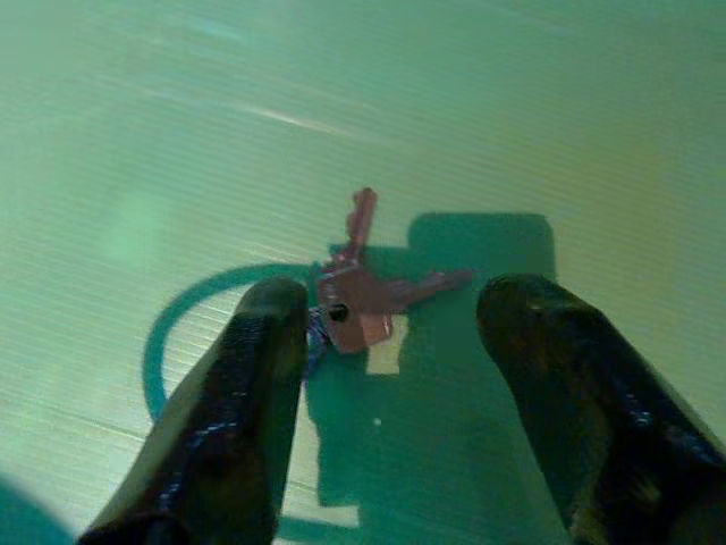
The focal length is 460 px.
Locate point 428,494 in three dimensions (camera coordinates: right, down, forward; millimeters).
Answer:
(16, 55, 113)

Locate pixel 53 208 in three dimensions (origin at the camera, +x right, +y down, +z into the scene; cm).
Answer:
(-9.4, -1.9, 13.8)

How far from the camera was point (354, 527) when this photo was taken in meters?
0.111

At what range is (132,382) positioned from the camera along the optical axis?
0.123 meters

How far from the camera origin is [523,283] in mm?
91

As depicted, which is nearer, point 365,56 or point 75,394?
point 75,394

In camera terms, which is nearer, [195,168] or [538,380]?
[538,380]

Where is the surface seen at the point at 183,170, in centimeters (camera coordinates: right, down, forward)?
(-5.7, -3.1, 14.3)

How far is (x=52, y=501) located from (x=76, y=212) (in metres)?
0.079

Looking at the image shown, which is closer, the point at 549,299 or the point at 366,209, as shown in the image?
the point at 549,299

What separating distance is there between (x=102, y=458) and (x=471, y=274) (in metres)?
0.110

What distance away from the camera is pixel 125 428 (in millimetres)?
120

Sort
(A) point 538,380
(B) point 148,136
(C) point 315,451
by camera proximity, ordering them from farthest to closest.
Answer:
(B) point 148,136 → (C) point 315,451 → (A) point 538,380

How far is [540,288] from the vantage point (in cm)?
8.6

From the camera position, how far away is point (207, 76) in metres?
0.153

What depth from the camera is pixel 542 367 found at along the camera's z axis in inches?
2.97

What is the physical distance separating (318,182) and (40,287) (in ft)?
0.279

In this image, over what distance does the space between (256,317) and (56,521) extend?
89 millimetres

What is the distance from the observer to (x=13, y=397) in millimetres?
121

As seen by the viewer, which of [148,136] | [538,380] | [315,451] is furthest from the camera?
[148,136]

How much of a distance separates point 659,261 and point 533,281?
0.069 m

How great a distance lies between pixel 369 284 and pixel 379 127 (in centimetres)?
5.5

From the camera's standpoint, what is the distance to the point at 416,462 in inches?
4.55
